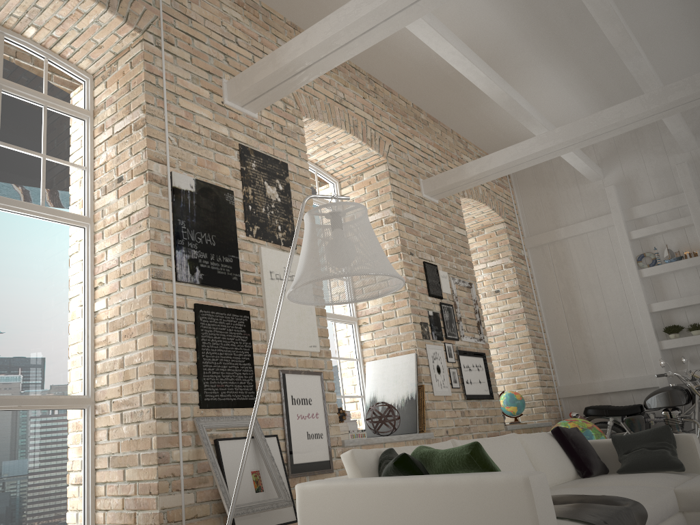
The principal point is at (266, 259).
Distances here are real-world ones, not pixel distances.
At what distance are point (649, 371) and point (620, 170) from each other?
110 inches

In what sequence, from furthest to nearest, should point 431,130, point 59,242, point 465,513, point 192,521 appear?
point 431,130, point 59,242, point 192,521, point 465,513

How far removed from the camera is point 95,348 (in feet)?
13.5

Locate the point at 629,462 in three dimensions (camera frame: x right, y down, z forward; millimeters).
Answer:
(2545, 1420, 4263)

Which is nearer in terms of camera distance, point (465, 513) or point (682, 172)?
point (465, 513)

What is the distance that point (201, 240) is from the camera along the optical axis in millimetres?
4198

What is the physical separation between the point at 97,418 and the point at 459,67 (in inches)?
175

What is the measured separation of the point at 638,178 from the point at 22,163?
8.07 m

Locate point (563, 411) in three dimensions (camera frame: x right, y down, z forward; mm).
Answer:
(4195, 2140, 8591)

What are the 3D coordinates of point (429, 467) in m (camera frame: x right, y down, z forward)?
(0.68, 0.87, 2.55)

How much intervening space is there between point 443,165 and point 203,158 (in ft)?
14.1

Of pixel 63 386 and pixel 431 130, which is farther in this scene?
pixel 431 130

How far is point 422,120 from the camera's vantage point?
7.67 metres

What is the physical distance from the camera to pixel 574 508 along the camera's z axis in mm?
2729

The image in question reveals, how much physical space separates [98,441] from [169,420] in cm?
60

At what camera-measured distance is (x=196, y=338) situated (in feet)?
13.0

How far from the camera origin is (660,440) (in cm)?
432

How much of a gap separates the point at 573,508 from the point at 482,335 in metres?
4.65

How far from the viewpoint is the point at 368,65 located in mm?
6751

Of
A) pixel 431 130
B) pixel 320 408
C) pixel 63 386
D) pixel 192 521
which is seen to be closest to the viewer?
pixel 192 521

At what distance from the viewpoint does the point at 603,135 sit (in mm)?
6034

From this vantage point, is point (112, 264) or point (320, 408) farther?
point (320, 408)

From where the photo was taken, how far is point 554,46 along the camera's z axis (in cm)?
672
